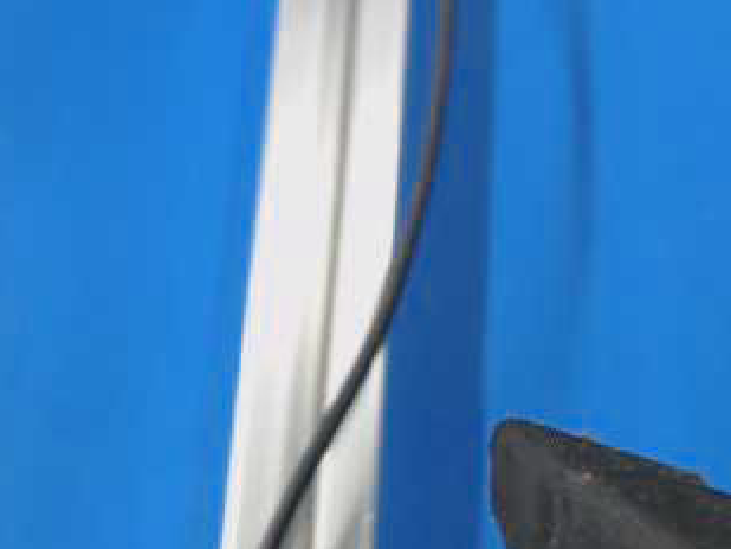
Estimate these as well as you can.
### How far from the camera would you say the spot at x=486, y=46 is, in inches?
~15.3 in

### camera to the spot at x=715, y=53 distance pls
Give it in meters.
~0.388 m

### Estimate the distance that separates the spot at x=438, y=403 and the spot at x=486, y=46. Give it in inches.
~3.8 in

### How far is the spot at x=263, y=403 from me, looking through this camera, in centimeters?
~31.6 cm

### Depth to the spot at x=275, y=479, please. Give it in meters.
~0.308 m

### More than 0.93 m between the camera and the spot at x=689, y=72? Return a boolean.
false

